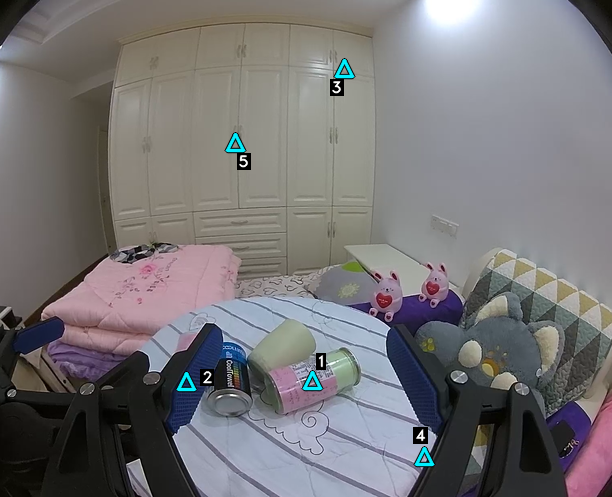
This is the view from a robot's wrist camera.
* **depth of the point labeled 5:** 1734mm
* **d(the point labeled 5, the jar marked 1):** 1831mm
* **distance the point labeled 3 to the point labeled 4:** 2350mm
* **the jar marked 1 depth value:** 290mm
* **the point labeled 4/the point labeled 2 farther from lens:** the point labeled 4
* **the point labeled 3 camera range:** 1706mm
